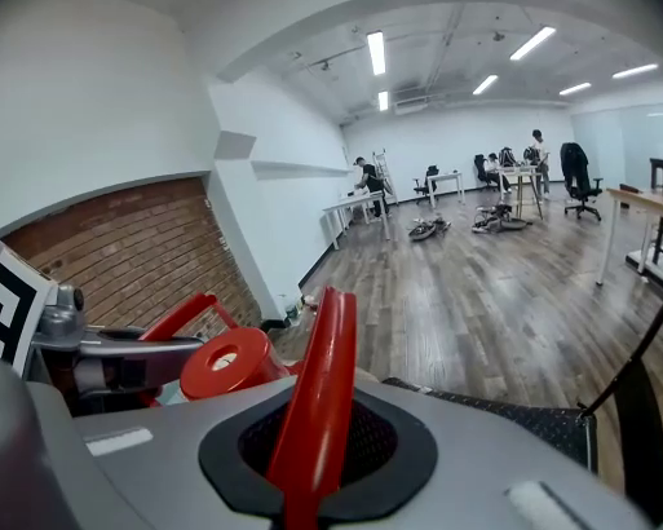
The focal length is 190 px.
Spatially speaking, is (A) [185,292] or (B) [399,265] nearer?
(A) [185,292]

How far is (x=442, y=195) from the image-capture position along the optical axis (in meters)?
5.667

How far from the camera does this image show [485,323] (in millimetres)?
1020

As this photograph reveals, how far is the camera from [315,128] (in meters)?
3.499

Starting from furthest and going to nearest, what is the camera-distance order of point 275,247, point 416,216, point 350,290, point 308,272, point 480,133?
point 480,133 → point 416,216 → point 308,272 → point 350,290 → point 275,247

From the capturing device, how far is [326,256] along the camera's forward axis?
3.122 meters

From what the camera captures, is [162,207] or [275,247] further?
[275,247]

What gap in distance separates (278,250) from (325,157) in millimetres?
2839

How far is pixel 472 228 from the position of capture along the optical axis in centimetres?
243.7

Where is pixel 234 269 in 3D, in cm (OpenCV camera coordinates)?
(-75.5, 2.8, 141.6)

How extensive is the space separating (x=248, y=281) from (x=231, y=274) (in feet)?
0.499

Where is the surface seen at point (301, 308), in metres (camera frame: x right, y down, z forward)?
(-0.280, 0.408, 1.788)

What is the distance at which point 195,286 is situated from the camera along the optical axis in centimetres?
108.0

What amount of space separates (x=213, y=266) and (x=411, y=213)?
4254 millimetres

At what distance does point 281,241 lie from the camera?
2070 millimetres

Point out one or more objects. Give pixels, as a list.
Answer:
- cap (228, 361)

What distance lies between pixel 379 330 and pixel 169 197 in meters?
1.644

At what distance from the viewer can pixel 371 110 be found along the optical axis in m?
4.849
